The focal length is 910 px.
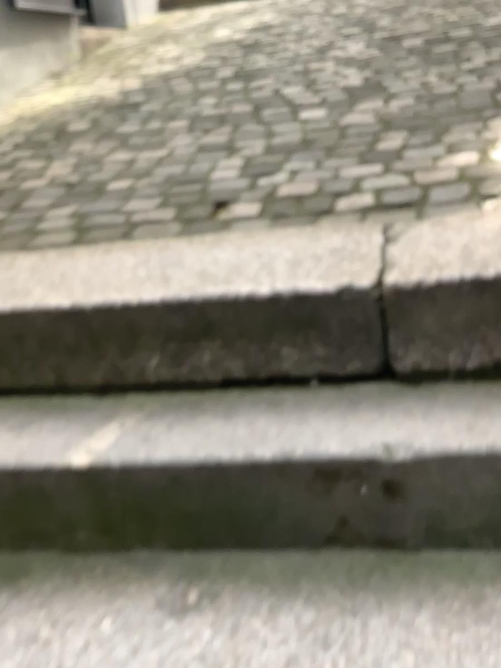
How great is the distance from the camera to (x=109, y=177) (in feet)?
8.17

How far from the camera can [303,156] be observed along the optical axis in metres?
2.41

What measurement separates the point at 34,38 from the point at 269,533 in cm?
358

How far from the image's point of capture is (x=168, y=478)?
1.36 m

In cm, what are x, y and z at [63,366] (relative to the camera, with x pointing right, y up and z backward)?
(-33, -6, -161)

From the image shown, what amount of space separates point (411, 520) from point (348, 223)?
0.76m

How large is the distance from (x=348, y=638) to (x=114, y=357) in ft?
2.18

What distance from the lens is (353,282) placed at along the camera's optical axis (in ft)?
4.85

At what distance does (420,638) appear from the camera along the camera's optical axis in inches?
44.4

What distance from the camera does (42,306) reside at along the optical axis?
1.63 meters

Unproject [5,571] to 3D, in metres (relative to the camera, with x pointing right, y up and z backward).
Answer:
(-0.38, -0.37, -1.39)

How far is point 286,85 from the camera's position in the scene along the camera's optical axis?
344cm

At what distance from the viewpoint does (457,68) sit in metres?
3.21

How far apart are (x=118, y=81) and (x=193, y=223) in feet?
7.36

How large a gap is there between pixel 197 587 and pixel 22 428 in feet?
1.44

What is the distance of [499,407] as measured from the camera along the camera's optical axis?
1.35m

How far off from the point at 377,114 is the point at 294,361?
4.86ft

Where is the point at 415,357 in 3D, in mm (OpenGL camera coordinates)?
(264, -38, -1457)
